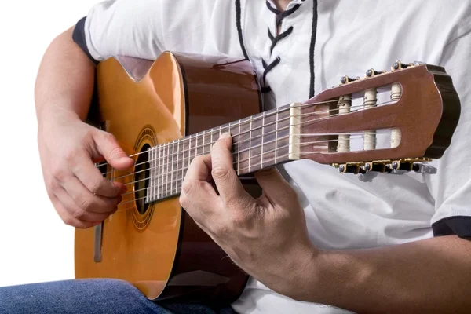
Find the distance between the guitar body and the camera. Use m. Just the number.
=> 1.65
